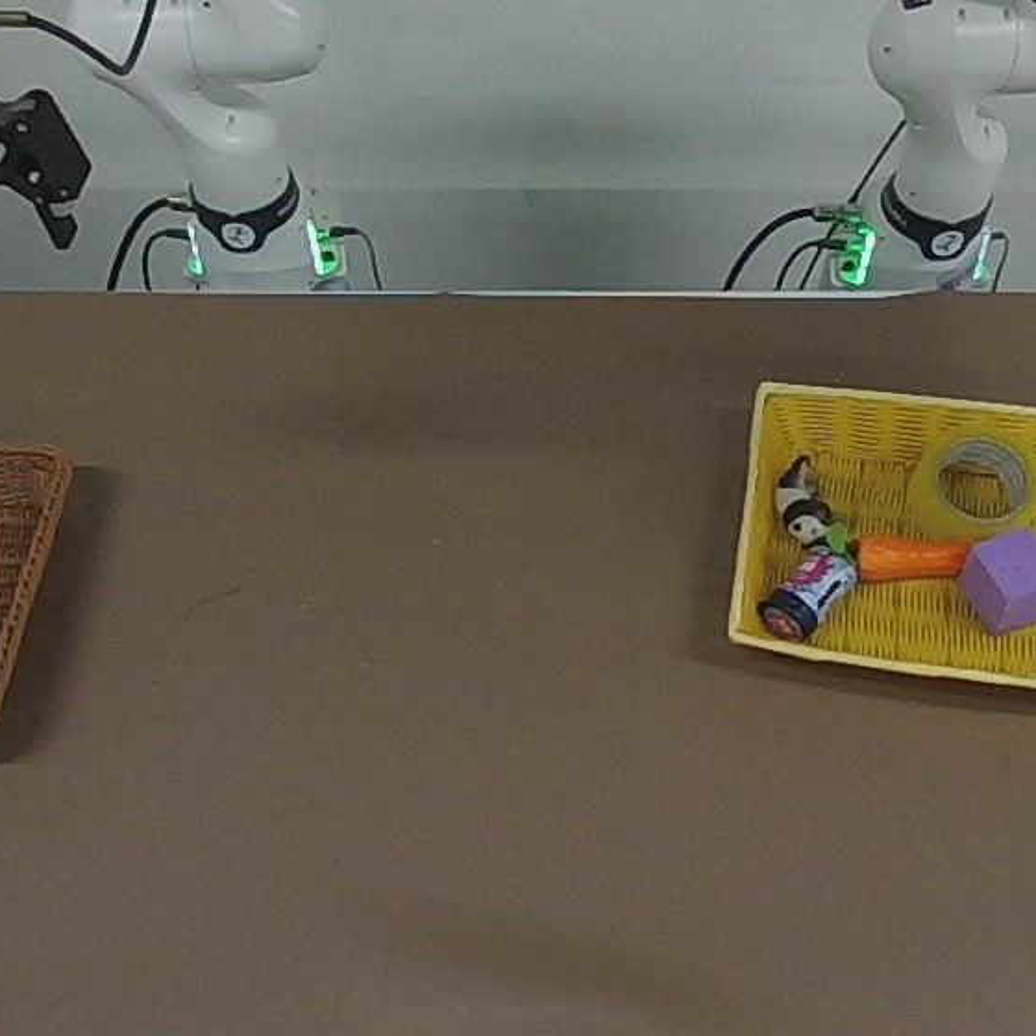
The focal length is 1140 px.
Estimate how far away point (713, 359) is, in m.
1.198
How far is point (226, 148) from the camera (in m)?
1.211
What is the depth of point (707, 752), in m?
0.935
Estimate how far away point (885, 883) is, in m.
0.874
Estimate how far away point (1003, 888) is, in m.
0.869
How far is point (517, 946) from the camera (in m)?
0.839
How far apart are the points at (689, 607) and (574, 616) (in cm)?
10.3
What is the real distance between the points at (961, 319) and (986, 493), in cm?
23.7
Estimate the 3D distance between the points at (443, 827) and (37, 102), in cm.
58.1
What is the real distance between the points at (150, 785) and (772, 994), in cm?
50.7
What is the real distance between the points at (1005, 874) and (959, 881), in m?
0.037
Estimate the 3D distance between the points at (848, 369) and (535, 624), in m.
0.449
